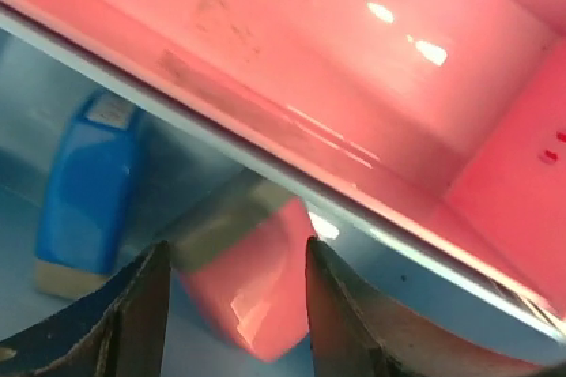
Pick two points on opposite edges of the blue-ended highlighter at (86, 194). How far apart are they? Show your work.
True size ≈ 2.3 cm
Endpoints: (47, 185), (129, 205)
Apparent size = sqrt((129 - 47)^2 + (205 - 185)^2) = 84 px
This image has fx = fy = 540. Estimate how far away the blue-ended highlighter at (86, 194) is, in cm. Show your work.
Distance = focal length * true size / apparent size = 540 * 2.3 / 84 = 14.8 cm
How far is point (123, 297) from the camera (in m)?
0.102
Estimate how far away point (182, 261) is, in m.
0.155
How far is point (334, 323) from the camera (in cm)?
10.3
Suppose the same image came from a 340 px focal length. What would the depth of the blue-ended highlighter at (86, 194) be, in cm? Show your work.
Distance = focal length * true size / apparent size = 340 * 2.3 / 84 = 9.3 cm
